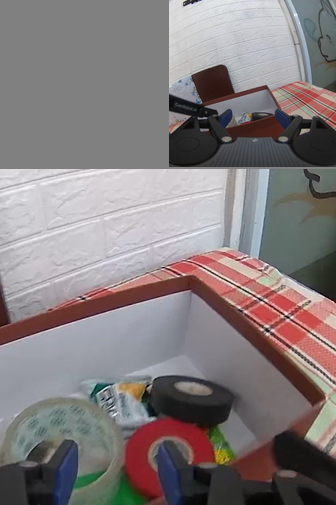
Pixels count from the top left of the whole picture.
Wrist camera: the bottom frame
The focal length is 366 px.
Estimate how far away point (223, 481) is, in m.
0.089
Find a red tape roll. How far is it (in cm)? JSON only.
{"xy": [143, 450], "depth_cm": 27.3}
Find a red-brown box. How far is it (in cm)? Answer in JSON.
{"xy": [253, 338], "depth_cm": 28.1}
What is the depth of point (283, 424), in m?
0.269
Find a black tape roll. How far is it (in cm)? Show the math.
Position in the image: (191, 400)
Endpoints: (149, 390), (231, 410)
Size in pixels = √((231 - 149)² + (410 - 390)²) = 84 px
Real size ≈ 7.3 cm
Distance from the camera = focal length × real size / size in pixels = 366 × 7.3 / 84 = 31.8 cm
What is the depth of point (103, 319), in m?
0.322
